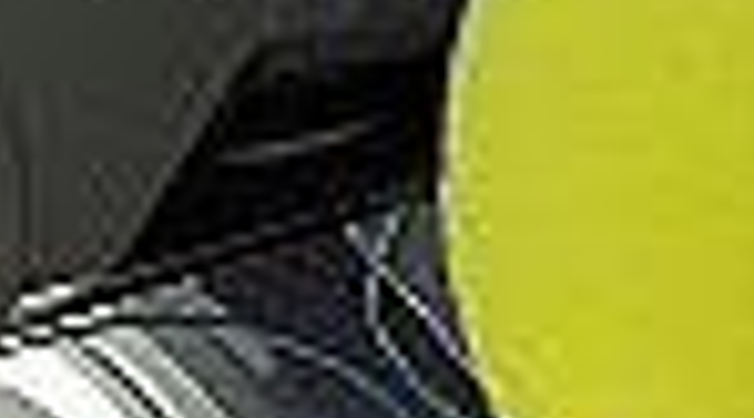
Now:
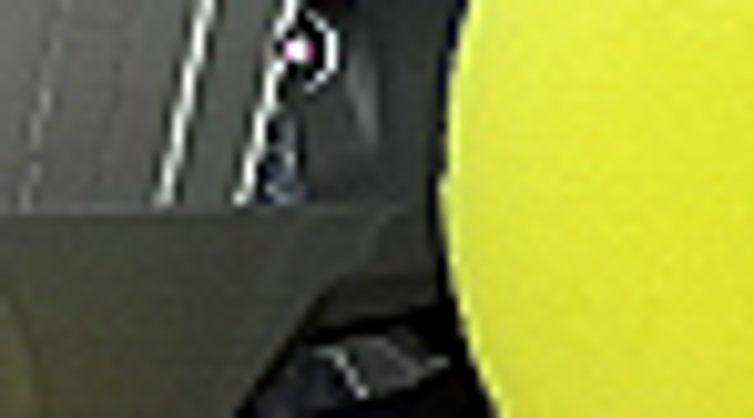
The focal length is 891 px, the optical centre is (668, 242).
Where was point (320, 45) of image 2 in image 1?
out of view
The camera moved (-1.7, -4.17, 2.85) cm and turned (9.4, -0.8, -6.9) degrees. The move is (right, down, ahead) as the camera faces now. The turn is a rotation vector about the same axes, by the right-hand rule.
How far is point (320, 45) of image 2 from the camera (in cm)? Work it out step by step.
In image 1: out of view, so can't triangulate
Estimated depth ≈ 66.6 cm
